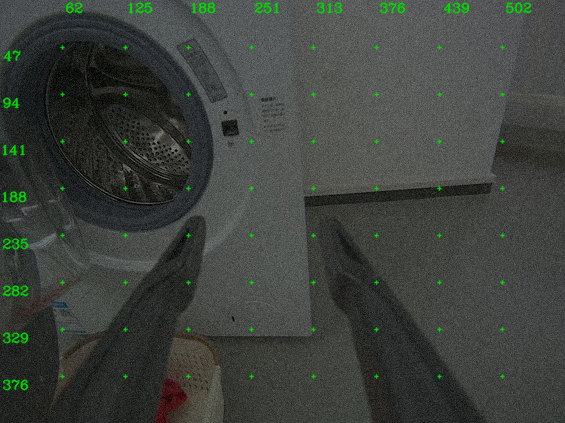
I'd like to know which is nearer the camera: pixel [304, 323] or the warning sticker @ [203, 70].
the warning sticker @ [203, 70]
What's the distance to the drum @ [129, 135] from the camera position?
0.810 meters
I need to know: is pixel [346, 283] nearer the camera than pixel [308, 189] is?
yes
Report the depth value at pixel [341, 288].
0.091 meters
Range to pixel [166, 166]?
0.868 meters
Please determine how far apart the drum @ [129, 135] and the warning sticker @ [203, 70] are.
0.555 meters
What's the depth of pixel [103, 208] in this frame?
0.519 meters
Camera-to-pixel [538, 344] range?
0.608 meters
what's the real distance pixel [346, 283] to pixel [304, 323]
0.563 meters
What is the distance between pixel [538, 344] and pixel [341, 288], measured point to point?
0.760 meters
